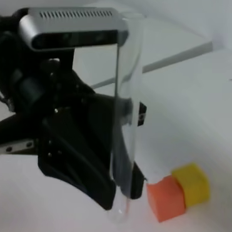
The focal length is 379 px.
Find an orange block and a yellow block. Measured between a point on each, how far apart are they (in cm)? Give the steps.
Orange block: pixel (165, 198), depth ≈ 45.8 cm
Yellow block: pixel (192, 184), depth ≈ 46.6 cm
Offset across the image ≈ 3.7 cm
Depth offset = 46.6 - 45.8 = 0.8 cm
Distance = √(offset across the image² + depth offset²) = √(3.7² + 0.8²) = 3.8 cm
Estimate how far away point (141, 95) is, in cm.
75.6
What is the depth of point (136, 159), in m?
0.593
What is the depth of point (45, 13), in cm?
27.9
